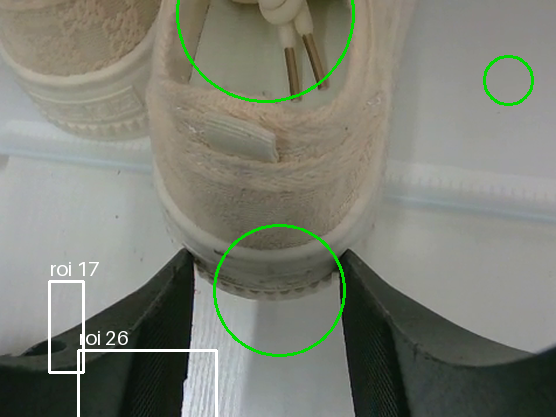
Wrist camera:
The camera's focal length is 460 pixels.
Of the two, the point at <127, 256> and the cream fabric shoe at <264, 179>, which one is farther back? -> point at <127, 256>
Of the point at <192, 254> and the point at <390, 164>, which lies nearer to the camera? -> point at <192, 254>
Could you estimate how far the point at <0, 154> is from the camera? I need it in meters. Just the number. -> 0.224
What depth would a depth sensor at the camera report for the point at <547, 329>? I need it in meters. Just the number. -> 0.182
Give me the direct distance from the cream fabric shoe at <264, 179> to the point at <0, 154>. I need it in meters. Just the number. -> 0.173
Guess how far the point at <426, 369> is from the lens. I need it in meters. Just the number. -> 0.063
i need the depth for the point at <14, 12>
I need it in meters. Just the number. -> 0.139
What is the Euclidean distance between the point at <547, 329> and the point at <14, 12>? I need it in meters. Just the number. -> 0.223
